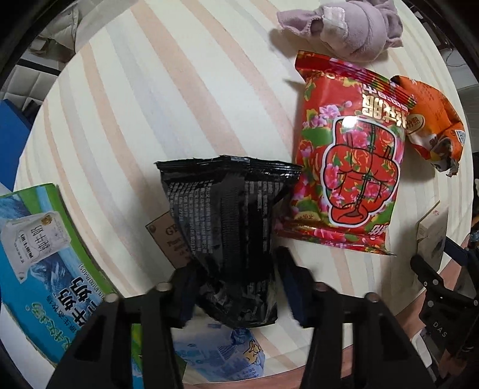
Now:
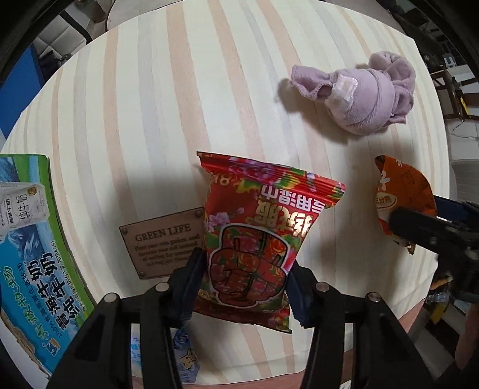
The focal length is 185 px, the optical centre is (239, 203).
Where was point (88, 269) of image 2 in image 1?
hidden
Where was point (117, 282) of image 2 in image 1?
hidden
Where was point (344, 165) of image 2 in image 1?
hidden
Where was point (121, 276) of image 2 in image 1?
hidden
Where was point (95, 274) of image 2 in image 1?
hidden
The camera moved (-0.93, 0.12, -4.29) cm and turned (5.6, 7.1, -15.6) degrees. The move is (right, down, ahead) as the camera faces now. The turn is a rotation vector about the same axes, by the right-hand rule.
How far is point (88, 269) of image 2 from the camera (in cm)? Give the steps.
Match in image 1: hidden, so can't triangulate
Estimated depth ~ 17.0 cm
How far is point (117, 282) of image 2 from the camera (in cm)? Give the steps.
Match in image 1: hidden, so can't triangulate
Estimated depth ~ 17.3 cm
